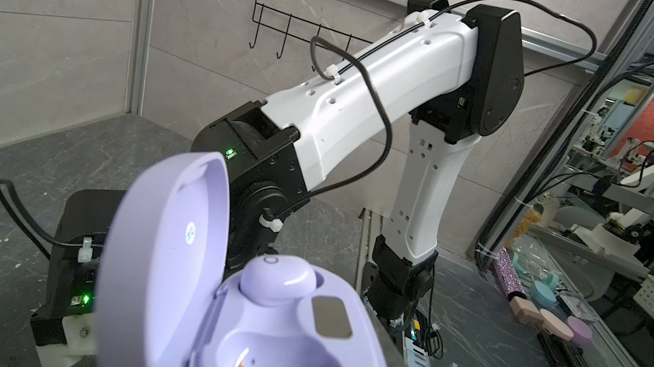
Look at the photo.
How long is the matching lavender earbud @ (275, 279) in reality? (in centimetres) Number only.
2.1
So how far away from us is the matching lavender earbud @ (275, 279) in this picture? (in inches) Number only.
3.1
